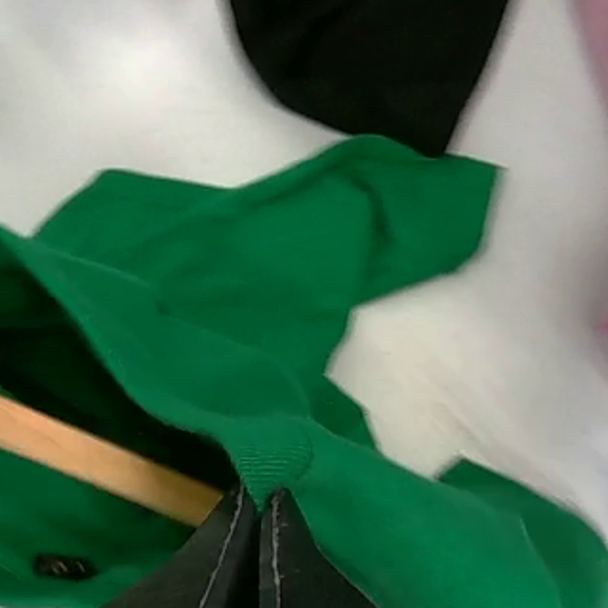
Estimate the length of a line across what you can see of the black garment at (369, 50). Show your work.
Real size ≈ 14.8 cm
Opposite edges: (244, 50), (488, 50)
Apparent size = 488 - 244 = 244 px
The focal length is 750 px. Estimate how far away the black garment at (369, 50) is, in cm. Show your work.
Depth = focal length · real size / apparent size = 750 · 14.8 / 244 = 45.5 cm
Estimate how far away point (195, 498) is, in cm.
17.6
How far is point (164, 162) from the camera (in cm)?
46.6
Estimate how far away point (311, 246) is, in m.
0.436
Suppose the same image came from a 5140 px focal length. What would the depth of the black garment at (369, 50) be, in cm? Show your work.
Depth = focal length · real size / apparent size = 5140 · 14.8 / 244 = 311.8 cm
